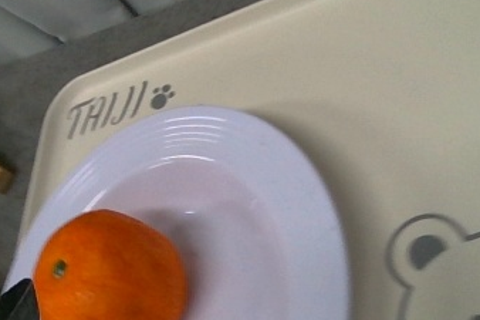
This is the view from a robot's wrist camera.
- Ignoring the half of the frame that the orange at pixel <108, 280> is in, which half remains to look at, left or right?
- right
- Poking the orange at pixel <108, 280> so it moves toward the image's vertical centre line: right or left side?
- left
